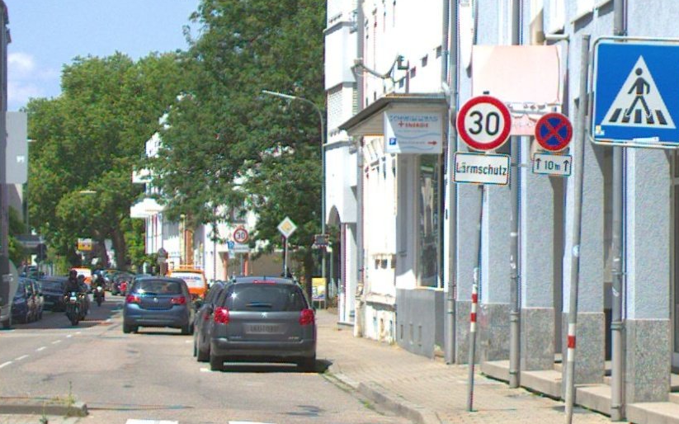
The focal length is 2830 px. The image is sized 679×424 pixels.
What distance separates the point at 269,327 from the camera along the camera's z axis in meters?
44.3

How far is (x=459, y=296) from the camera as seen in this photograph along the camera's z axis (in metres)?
45.9

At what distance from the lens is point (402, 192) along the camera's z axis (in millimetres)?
60402

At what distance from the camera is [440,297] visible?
4955 cm
